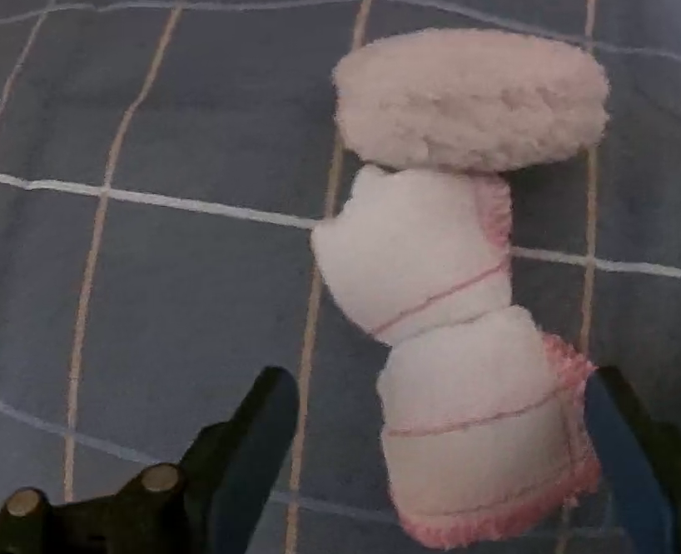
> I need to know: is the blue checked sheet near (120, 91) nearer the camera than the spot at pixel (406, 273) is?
No
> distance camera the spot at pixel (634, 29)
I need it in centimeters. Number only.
16.3
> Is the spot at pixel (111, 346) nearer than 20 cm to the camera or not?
Yes
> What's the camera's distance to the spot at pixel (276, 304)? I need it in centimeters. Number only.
16.5
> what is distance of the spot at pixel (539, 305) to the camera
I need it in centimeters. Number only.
15.3
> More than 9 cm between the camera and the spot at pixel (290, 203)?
Yes
